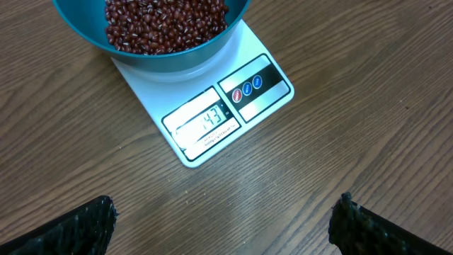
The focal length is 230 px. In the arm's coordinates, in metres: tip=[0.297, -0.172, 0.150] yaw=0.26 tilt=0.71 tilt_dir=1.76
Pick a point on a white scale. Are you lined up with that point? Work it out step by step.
White scale: at (207, 102)
Where the gripper would land, going straight down: (216, 196)
Gap right in the image ≈ -0.013 m
Gap up in the image ≈ 0.099 m
Image right, in the arm's axes = (cos(yaw), sin(yaw)) = (cos(0.26), sin(0.26)) = (0.966, 0.257)
Image up, in the arm's axes = (-sin(yaw), cos(yaw)) = (-0.257, 0.966)
Move = gap right · image right + gap up · image up = -0.013 · (0.966, 0.257) + 0.099 · (-0.257, 0.966) = (-0.038, 0.092) m
Goal = tip + move = (0.297, -0.172) + (-0.038, 0.092) = (0.259, -0.080) m
Length of the move = √((-0.038)² + 0.092²) = 0.100 m
Lined up (within 0.02 m)? 0.100 ≥ 0.02, so no
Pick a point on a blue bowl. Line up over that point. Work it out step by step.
Blue bowl: at (82, 13)
Where the gripper would land, going straight down: (216, 196)
Gap right in the image ≈ -0.125 m
Gap up in the image ≈ 0.159 m
Image right, in the arm's axes = (cos(yaw), sin(yaw)) = (cos(0.26), sin(0.26)) = (0.966, 0.257)
Image up, in the arm's axes = (-sin(yaw), cos(yaw)) = (-0.257, 0.966)
Move = gap right · image right + gap up · image up = -0.125 · (0.966, 0.257) + 0.159 · (-0.257, 0.966) = (-0.162, 0.121) m
Goal = tip + move = (0.297, -0.172) + (-0.162, 0.121) = (0.135, -0.051) m
Length of the move = √((-0.162)² + 0.121²) = 0.202 m
Already lined up (within 0.02 m)? 0.202 ≥ 0.02, so no
